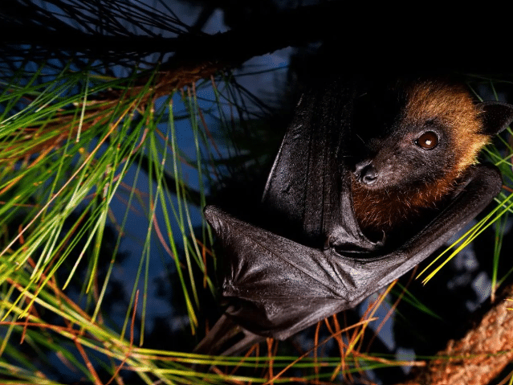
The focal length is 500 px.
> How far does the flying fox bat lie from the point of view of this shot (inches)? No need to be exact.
approx. 11 inches
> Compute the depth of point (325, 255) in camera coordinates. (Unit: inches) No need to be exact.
approx. 10 inches
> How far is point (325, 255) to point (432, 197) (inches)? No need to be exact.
approx. 3 inches
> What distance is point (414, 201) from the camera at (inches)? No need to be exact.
approx. 11 inches
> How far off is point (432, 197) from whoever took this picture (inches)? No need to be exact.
approx. 11 inches
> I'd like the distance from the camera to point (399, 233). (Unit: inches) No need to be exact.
approx. 11 inches
